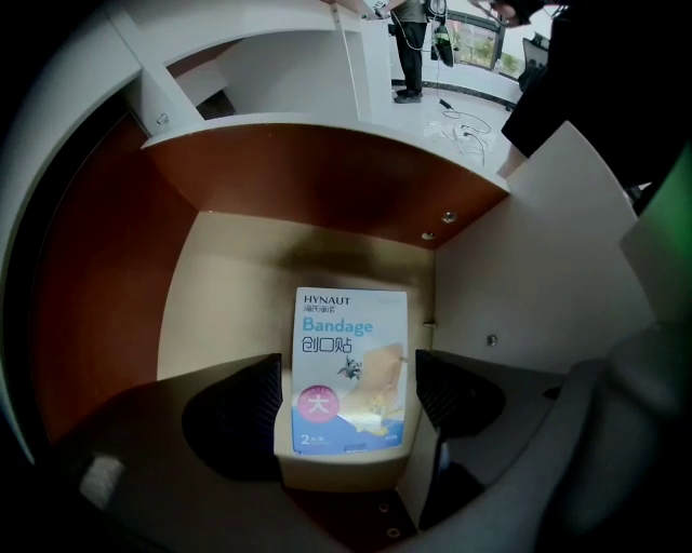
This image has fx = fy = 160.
(1) Going by depth from the camera, is the surface at (304,402) the nearer one relative to the open drawer near (234,270)?
Solution: yes
(2) Out of the surface at (380,385) and the surface at (233,191), which is closer in?
Solution: the surface at (380,385)
(3) How far back from the surface at (335,324) is the surface at (387,221) along the optical axis? (Unit: m)
Solution: 0.029 m
